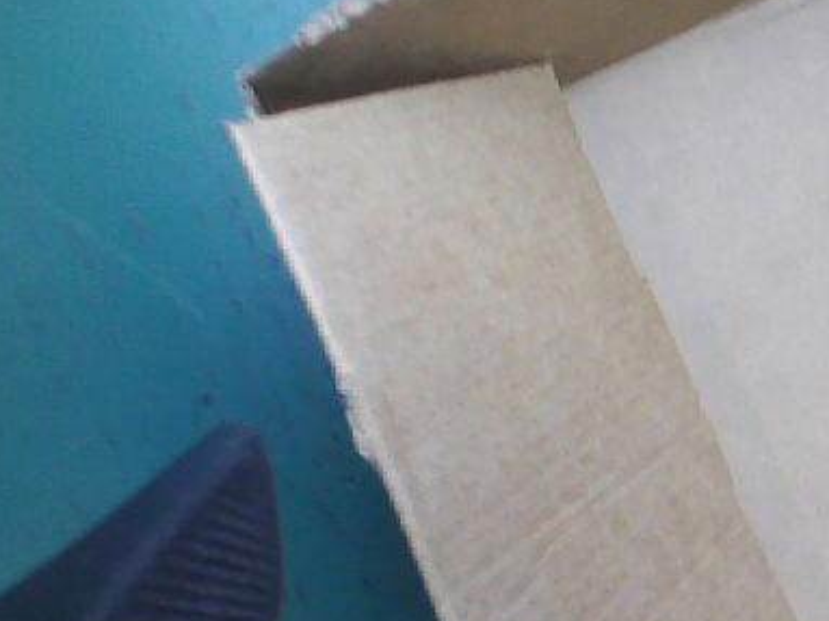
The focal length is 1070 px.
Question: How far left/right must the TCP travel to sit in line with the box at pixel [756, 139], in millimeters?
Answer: 57mm right

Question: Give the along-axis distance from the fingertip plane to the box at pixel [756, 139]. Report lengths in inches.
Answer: 7.7in

